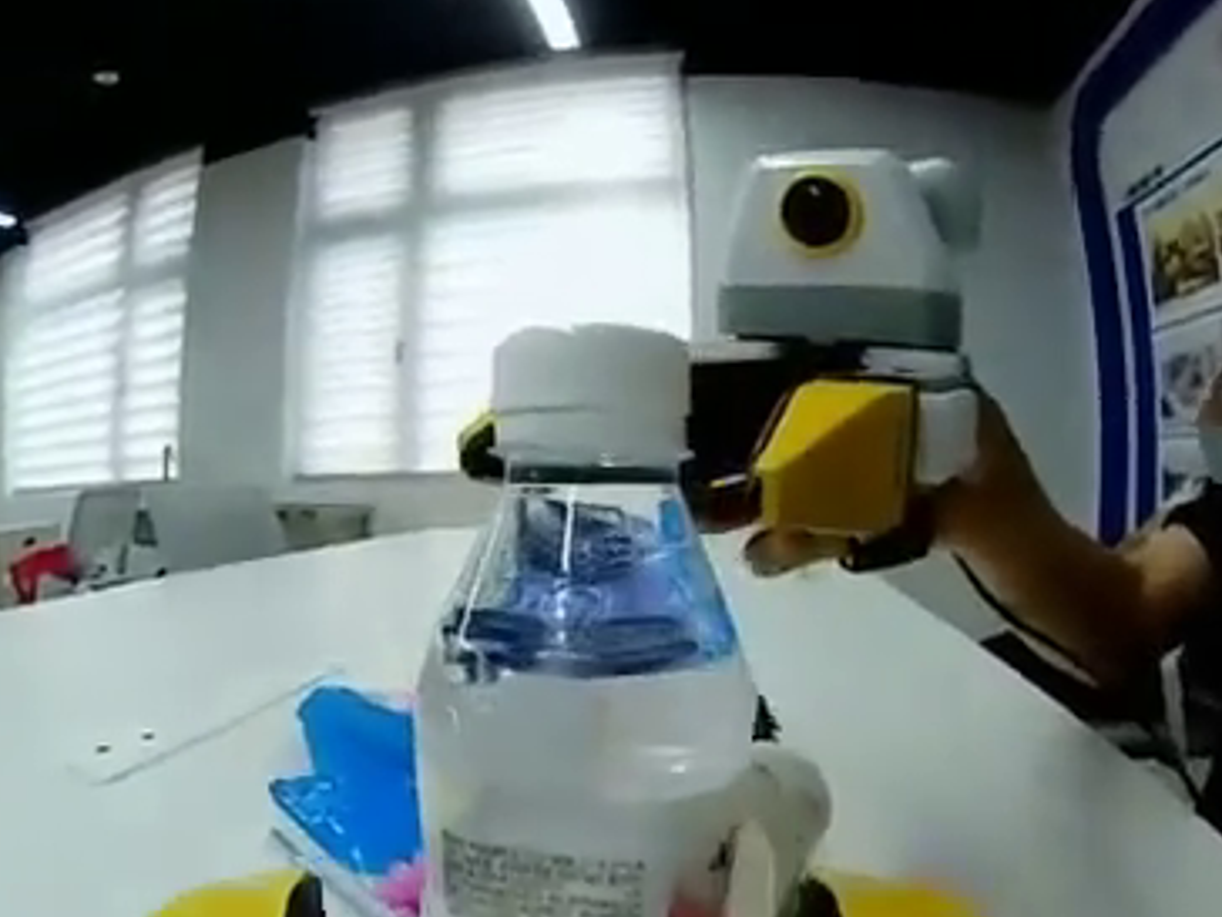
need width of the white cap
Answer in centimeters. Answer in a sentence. That'd be about 2 centimeters.
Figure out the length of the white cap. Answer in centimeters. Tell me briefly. Roughly 3 centimeters.
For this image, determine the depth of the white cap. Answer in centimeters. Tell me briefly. Around 10 centimeters.
